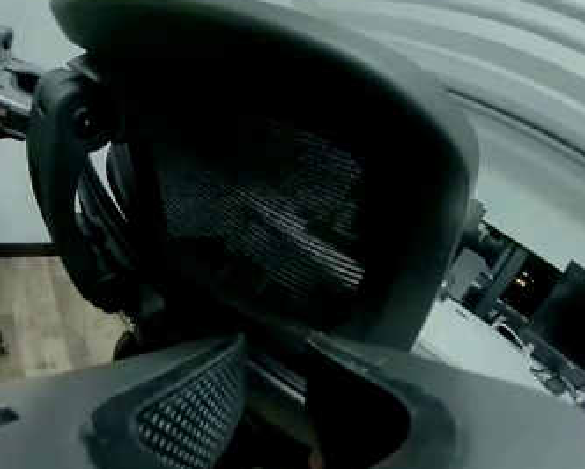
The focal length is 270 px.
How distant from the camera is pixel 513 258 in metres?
1.290

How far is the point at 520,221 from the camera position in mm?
1239

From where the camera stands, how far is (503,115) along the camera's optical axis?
3.937 ft

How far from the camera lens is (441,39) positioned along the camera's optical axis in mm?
1160

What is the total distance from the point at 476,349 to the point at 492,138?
1159 mm

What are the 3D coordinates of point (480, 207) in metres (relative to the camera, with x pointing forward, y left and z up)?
(1.055, -0.839, 0.104)

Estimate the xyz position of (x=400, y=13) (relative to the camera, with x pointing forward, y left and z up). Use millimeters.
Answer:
(1185, -653, 1264)

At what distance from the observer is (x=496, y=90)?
3.569 feet

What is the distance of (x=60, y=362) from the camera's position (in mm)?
802

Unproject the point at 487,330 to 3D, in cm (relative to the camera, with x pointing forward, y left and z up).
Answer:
(106.6, -89.3, -46.0)

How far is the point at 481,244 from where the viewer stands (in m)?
1.393

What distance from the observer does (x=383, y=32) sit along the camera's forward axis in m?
1.377

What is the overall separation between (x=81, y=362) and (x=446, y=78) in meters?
2.271

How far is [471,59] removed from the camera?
3.747ft

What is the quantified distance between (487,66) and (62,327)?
2.461 meters

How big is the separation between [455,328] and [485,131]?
1129mm
